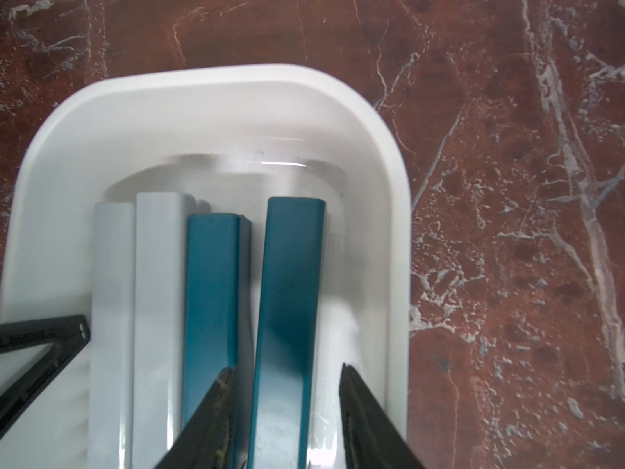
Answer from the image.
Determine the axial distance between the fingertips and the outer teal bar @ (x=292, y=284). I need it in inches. 1.4
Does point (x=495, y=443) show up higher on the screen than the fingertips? no
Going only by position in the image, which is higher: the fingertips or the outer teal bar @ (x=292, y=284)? the outer teal bar @ (x=292, y=284)
